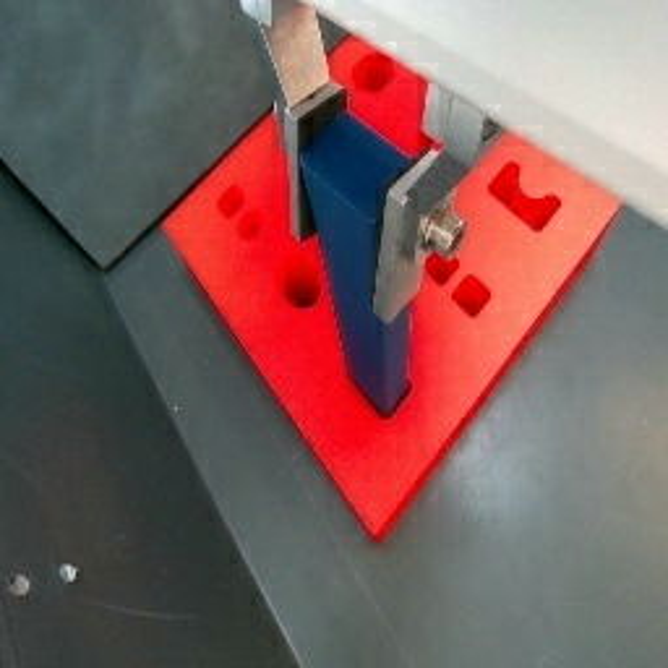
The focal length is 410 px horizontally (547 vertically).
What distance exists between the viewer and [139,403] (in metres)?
0.295

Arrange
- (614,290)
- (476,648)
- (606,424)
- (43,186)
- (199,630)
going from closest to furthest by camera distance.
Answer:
(199,630), (476,648), (606,424), (614,290), (43,186)

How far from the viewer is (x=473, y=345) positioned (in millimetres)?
242

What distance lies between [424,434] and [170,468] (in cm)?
16.9

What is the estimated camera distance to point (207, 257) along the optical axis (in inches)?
11.58

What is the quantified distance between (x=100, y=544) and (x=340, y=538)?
140mm

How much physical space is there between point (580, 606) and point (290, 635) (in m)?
0.172

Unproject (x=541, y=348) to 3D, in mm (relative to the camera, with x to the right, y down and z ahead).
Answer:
(151, 6, 285)

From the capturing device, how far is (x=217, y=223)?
30.3 cm

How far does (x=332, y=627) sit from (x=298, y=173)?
208mm

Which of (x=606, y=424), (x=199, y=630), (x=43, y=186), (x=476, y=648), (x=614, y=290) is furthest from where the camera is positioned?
(x=43, y=186)

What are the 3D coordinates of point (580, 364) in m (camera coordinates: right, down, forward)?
(0.174, 0.014, 0.278)

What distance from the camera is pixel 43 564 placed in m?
0.167

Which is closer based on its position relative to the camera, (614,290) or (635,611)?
(635,611)

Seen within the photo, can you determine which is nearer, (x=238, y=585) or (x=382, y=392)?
(x=382, y=392)

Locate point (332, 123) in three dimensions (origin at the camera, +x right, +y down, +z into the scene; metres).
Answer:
(0.002, -0.054, 0.138)

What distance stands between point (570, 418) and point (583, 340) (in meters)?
0.045

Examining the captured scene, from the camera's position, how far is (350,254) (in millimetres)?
144

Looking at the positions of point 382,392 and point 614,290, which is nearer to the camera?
point 382,392

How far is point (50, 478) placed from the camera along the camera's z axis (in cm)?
19.5

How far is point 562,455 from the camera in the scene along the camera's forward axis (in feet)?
0.858

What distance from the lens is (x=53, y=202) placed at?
341 mm

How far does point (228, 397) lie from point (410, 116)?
0.211m
